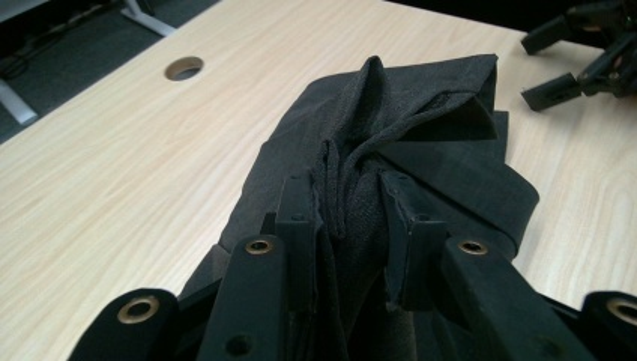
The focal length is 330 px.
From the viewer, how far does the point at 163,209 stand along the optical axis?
28.3cm

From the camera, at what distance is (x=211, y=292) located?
6.8 cm

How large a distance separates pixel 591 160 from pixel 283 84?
302mm

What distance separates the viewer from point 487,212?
0.214 m

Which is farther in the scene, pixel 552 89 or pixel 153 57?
pixel 153 57

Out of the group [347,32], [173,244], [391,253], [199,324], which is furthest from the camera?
[347,32]

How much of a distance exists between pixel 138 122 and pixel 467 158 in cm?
33.1

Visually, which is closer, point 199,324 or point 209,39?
point 199,324

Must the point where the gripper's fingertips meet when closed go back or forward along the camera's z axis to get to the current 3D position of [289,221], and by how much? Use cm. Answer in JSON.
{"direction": "back", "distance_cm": 3.5}

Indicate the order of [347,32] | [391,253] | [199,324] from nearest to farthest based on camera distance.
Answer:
1. [199,324]
2. [391,253]
3. [347,32]

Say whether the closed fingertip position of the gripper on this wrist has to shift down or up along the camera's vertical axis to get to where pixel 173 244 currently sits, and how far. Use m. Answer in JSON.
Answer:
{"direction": "down", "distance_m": 0.046}

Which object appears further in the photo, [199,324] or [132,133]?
[132,133]

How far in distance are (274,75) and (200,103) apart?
9.0 centimetres

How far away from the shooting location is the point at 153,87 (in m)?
0.389

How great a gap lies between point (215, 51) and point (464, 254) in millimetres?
432

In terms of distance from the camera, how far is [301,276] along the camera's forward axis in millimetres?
78

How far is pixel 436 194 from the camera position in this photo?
0.226 metres

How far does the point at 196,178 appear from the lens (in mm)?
301

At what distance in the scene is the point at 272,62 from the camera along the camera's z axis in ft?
1.309

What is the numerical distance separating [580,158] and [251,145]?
0.293m

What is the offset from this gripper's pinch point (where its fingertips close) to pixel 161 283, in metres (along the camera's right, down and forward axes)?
(-0.128, 0.071, 0.131)

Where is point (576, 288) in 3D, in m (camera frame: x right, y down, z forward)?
(0.172, 0.072, 0.214)

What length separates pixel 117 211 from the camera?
287mm

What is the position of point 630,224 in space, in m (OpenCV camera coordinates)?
(0.230, 0.033, 0.237)

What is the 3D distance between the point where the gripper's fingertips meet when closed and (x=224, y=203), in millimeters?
192

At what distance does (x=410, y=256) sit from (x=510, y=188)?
183 mm

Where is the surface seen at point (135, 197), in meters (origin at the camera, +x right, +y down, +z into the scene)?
(-0.164, 0.016, 0.294)
